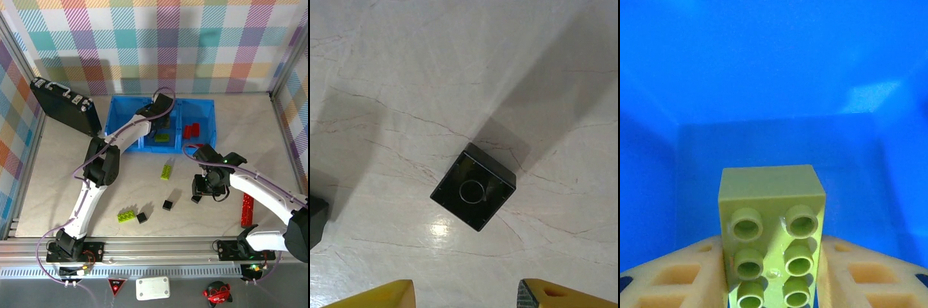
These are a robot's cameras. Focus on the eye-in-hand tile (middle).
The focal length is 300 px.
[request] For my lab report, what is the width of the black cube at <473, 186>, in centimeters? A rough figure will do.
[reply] 3
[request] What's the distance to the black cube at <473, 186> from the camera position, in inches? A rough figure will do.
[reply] 6
